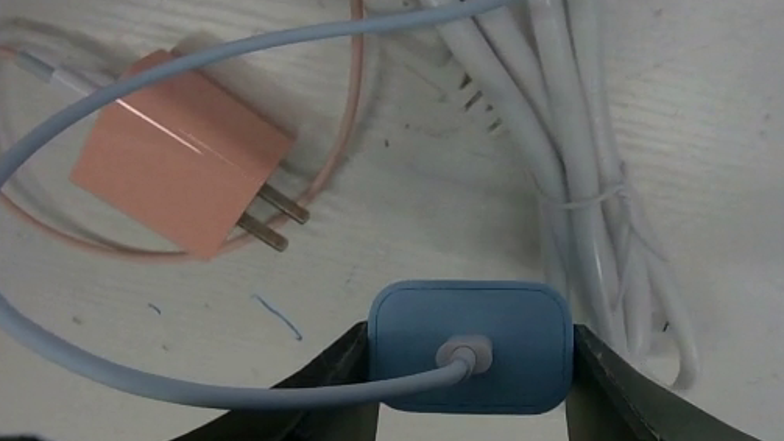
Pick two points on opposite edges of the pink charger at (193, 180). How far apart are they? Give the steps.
Physical size ~ 4.4 cm
Endpoints: (159, 235), (244, 100)
Size in the image = sqrt((244 - 159)**2 + (235 - 100)**2) = 160 px
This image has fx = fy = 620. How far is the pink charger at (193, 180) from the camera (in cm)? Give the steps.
Distance = focal length * physical size / size in the image = 620 * 4.4 / 160 = 17.1 cm
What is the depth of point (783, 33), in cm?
16.1
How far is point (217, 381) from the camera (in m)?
0.234
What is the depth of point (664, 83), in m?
0.169
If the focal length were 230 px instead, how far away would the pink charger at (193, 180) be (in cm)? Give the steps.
Distance = focal length * physical size / size in the image = 230 * 4.4 / 160 = 6.3 cm
